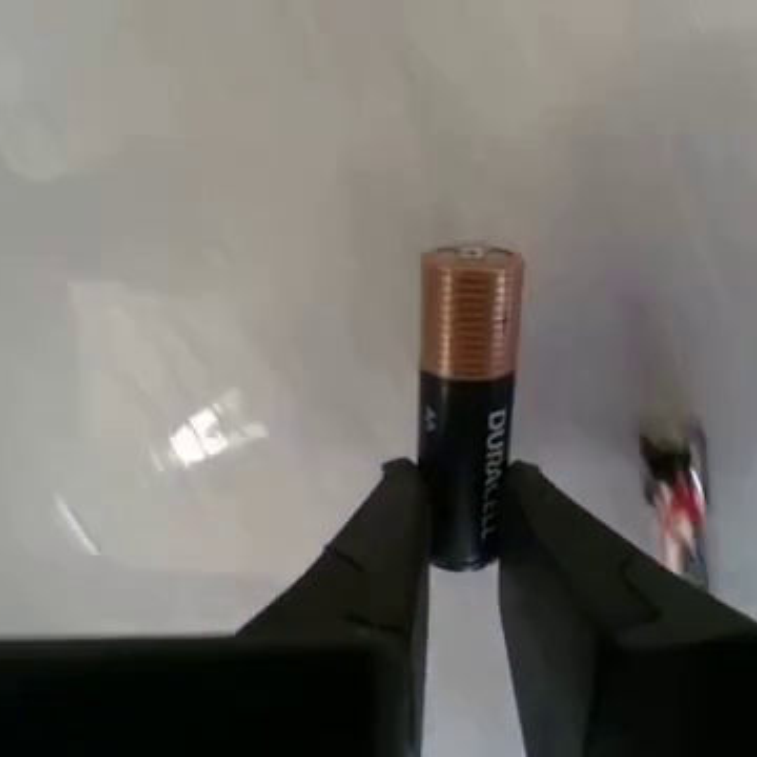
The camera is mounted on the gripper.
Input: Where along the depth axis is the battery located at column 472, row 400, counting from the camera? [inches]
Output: 3.7 in
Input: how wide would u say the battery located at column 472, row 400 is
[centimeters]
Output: 1.3 cm
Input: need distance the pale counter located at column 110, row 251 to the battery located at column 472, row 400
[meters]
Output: 0.105 m
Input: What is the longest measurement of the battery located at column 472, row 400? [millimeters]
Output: 46 mm
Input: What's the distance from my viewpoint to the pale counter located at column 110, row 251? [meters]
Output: 0.157 m
